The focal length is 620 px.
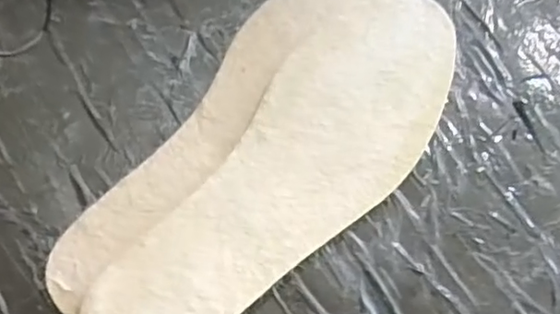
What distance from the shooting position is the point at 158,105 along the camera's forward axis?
371mm

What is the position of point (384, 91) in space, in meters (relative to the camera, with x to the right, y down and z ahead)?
(0.061, -0.038, 0.365)

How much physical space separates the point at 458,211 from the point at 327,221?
0.254 ft

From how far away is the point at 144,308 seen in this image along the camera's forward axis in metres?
0.324

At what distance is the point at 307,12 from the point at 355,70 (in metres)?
0.049

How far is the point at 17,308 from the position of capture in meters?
0.333

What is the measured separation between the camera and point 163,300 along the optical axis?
1.069 ft

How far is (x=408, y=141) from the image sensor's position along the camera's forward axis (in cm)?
36.0

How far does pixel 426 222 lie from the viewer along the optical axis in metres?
0.356

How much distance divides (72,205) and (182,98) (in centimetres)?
8.9

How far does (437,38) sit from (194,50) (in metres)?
0.147

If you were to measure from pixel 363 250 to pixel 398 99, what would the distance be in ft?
0.295

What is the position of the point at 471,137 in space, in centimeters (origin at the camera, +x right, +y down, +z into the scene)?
(11.4, -1.1, 37.1)

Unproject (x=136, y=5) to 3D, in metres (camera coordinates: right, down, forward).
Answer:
(-0.089, -0.094, 0.391)

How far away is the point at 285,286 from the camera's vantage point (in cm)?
34.2

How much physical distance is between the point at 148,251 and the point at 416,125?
0.549 ft

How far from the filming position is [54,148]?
36.2 centimetres

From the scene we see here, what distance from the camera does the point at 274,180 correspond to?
0.348 metres
